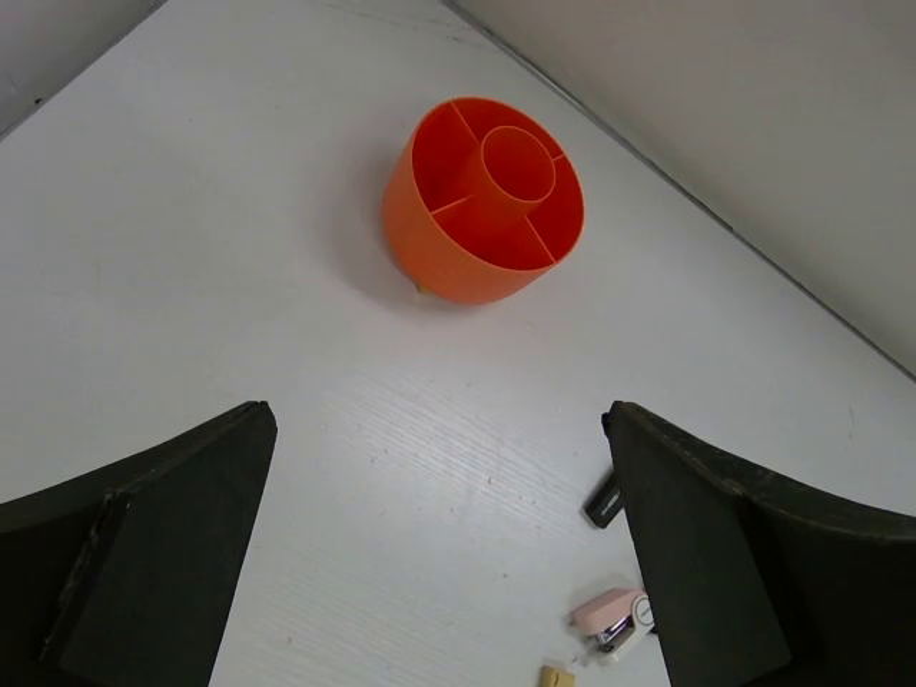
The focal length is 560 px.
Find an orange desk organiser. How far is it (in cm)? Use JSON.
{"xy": [481, 206], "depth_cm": 39.6}
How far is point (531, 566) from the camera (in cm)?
44.3
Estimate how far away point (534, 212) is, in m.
0.47
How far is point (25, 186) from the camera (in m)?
0.37
